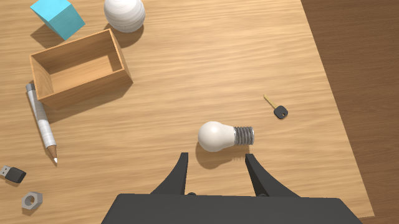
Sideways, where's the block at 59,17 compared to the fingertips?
9.3 inches left, approximately.
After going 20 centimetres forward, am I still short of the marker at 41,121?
No.
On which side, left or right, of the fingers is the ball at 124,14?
The answer is left.
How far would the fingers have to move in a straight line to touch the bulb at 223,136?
Something like 4.0 inches.
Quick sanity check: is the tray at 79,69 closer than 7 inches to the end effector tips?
No.
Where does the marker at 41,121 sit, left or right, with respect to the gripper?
Left!
